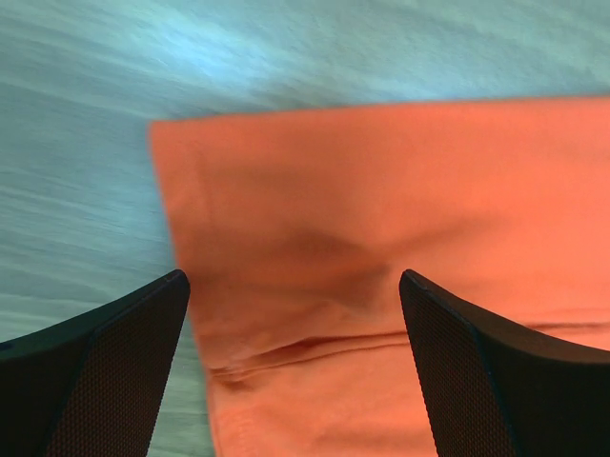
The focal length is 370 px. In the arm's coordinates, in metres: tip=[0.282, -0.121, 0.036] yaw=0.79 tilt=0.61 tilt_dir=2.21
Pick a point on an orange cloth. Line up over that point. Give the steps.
Orange cloth: at (301, 211)
Where the gripper would land: (289, 265)
Error right in the picture ≈ 0.006 m
Error up in the picture ≈ 0.024 m
Picture right, in the arm's axes = (cos(yaw), sin(yaw)) = (cos(0.79), sin(0.79)) = (0.704, 0.710)
Picture up, in the arm's axes = (-sin(yaw), cos(yaw)) = (-0.710, 0.704)
Move = error right * picture right + error up * picture up = 0.006 * (0.704, 0.710) + 0.024 * (-0.710, 0.704) = (-0.013, 0.021) m
Target = tip + move = (0.282, -0.121) + (-0.013, 0.021) = (0.269, -0.100) m
Length of the move = sqrt((-0.013)^2 + 0.021^2) = 0.025 m
Lined up to begin with (within 0.02 m)? 0.025 >= 0.02, so no
